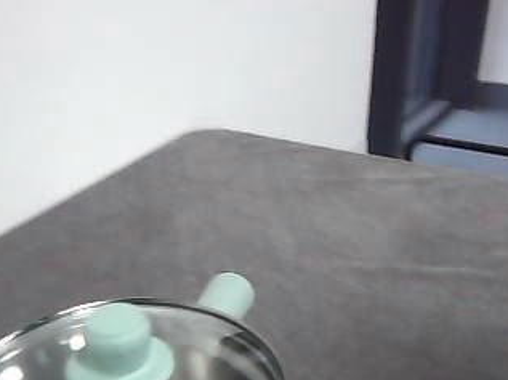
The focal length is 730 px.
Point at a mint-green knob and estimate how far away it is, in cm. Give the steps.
Location: (124, 364)
Edge pixels: (86, 341), (168, 376)
Apparent span = sqrt((168 - 86)^2 + (376 - 341)^2) = 89 px
True span: about 4.0 cm
Distance from the camera = focal length * true span / apparent span = 730 * 4.0 / 89 = 32.8 cm
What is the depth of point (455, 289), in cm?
65.1
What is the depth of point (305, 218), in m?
0.783
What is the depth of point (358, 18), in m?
1.360
